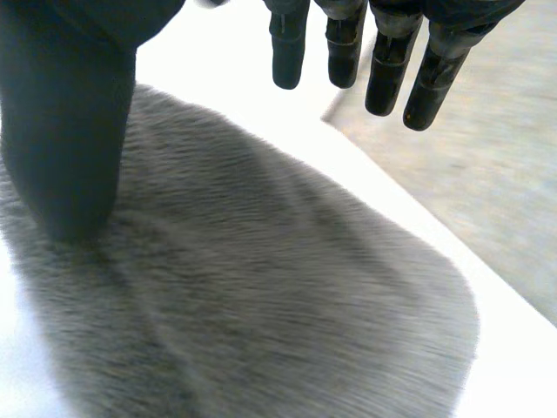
Prompt: What's the z-distance of the surface at (513, 279) from the camera?
Response: about 21.2 inches

Prompt: Can you tell how far the surface at (356, 101) is from the camera?
Response: about 32.7 inches

Prompt: How far does the surface at (506, 102) lie from the point of view of this shot?
Response: about 22.9 inches

Prompt: nearer the camera? the surface at (526, 186) or the surface at (432, 167)
Response: the surface at (526, 186)

Prompt: Is the surface at (354, 126) in excess of 20 inches from the lens?
Response: yes

Prompt: camera to the surface at (486, 151) distance pls
Response: about 23.4 inches

